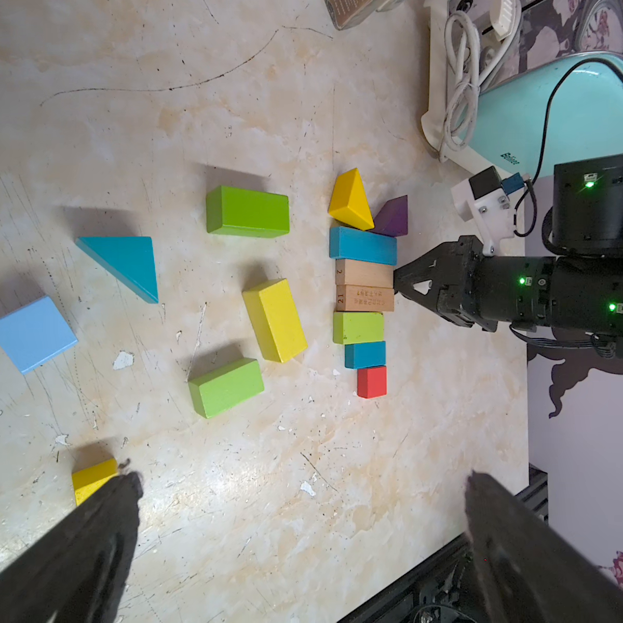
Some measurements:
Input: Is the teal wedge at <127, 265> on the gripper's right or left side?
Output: Left, that's it.
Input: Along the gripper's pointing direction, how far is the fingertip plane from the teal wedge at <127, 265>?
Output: 0.139m from the fingertips.
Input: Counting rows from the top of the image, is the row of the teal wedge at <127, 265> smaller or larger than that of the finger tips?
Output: The row number is smaller for the teal wedge at <127, 265>.
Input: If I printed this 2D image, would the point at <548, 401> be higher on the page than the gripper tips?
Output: Yes.
